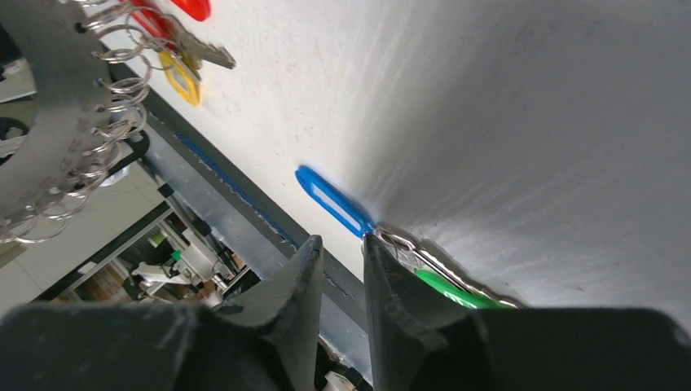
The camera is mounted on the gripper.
**Question:** Does point (235, 90) appear deeper in the image than point (341, 337)?
A. No
B. Yes
**Answer:** A

**Question:** Does point (89, 375) appear deeper in the image than point (463, 138)?
A. No
B. Yes
**Answer:** A

**Question:** Does point (467, 135) appear deeper in the image than point (651, 173)?
A. Yes
B. No
**Answer:** A

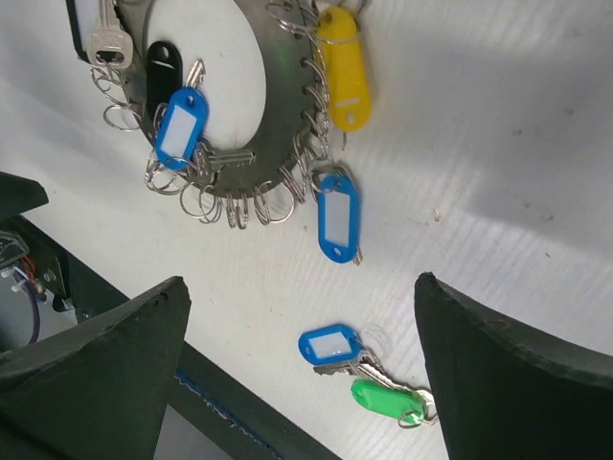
**Question:** Does point (268, 352) appear deeper in the image than point (558, 207)?
A. No
B. Yes
**Answer:** B

**Question:** Does point (3, 70) appear deeper in the image than point (533, 19)?
A. Yes
B. No
**Answer:** A

**Question:** Does point (6, 46) appear deeper in the image than point (74, 284)?
A. Yes
B. No
**Answer:** B

